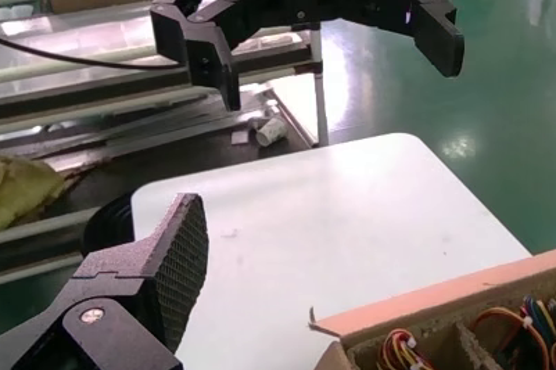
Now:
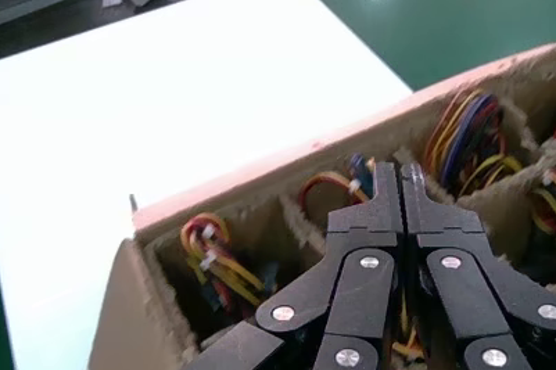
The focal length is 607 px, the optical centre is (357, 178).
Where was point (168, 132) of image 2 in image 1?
[305, 261]
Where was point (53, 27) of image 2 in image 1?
[187, 157]
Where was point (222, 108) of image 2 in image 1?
[353, 245]
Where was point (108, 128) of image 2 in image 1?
[252, 250]
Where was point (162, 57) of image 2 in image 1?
[301, 194]
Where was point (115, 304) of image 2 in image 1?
out of view
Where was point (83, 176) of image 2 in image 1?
[229, 291]
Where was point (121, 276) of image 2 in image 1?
out of view
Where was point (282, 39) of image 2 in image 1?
[407, 190]
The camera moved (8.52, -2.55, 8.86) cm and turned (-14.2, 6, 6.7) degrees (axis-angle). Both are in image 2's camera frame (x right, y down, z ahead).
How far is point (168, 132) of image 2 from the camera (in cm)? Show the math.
In image 1: (305, 261)
Lens distortion: small
With the camera's turn undone = (305, 261) rotated by (14.2, -6, -6.7) degrees = (242, 119)
Shift in x = 242 - 168 = 74 px
Pixels from centre = 242 - 357 = -115 px
Depth = (focal length * move right - pixels from centre * move ahead) / shift = (607 * 8.52 - (-115) * 8.86) / 74 = (5171.64 - (-1018.9)) / 74 = 6190.54 / 74 = 83.7 cm
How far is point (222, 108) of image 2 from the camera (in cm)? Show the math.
In image 1: (353, 245)
Lens distortion: small
With the camera's turn undone = (353, 245) rotated by (14.2, -6, -6.7) degrees = (288, 98)
Shift in x = 288 - 222 = 66 px
Pixels from centre = 288 - 357 = -69 px
Depth = (focal length * move right - pixels from centre * move ahead) / shift = (607 * 8.52 - (-69) * 8.86) / 66 = (5171.64 - (-611.34)) / 66 = 5782.98 / 66 = 87.6 cm
